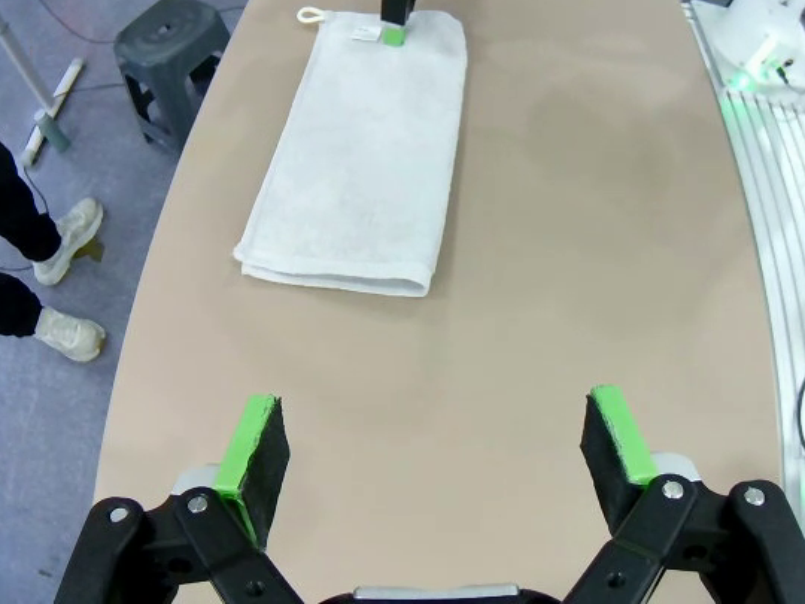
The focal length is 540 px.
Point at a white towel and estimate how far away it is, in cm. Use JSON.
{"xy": [351, 205], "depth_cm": 49.0}
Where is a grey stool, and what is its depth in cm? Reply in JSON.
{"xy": [169, 51], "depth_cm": 122.4}
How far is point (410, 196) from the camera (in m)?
0.497
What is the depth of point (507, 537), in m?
0.370
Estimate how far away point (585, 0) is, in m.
0.650
